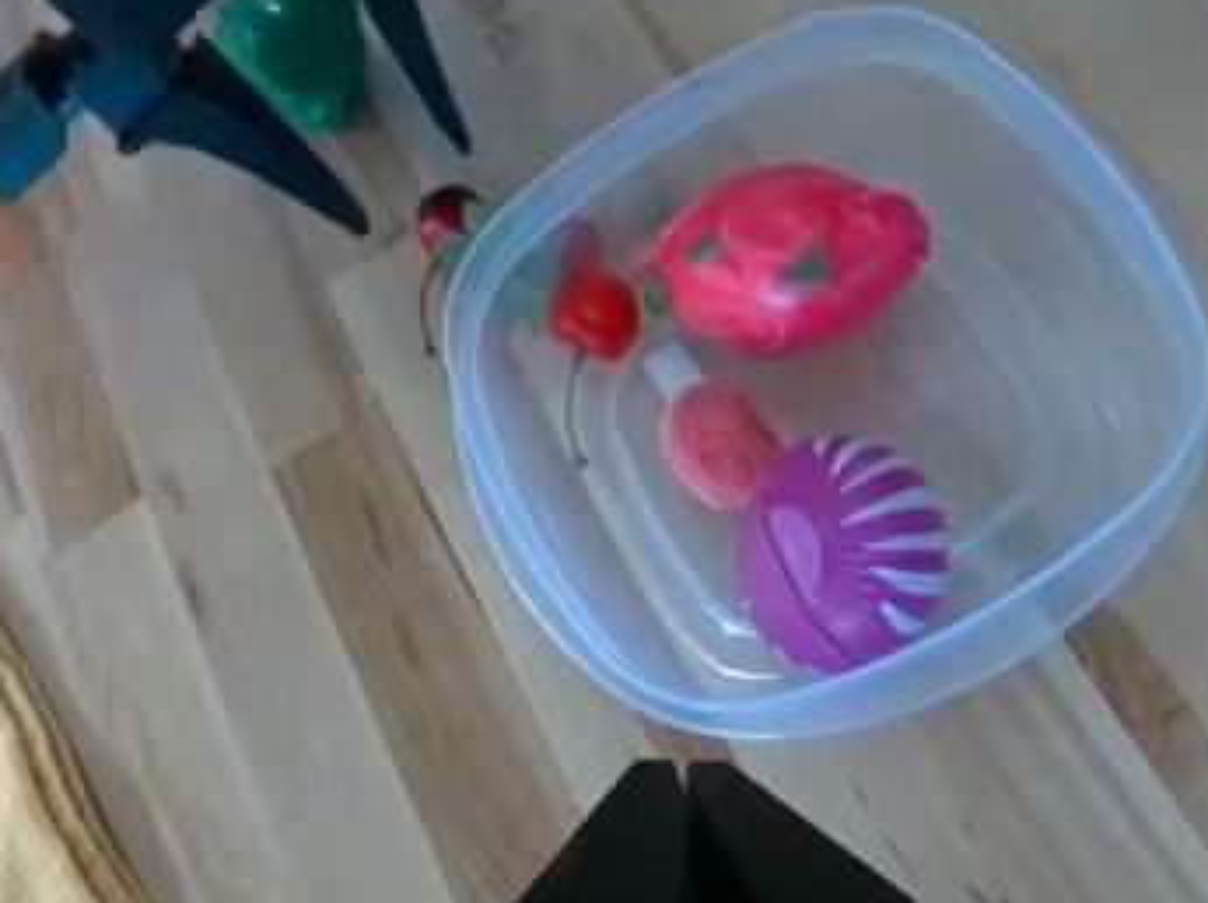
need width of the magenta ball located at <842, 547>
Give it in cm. Approximately 4.8 cm.
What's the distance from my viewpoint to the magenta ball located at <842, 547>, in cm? Maybe 26.0 cm.
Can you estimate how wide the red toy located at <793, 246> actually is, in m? Looks like 0.061 m.
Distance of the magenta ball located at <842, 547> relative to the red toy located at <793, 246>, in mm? 76 mm or so.
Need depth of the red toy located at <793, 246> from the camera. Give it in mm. Roughly 274 mm from the viewpoint.
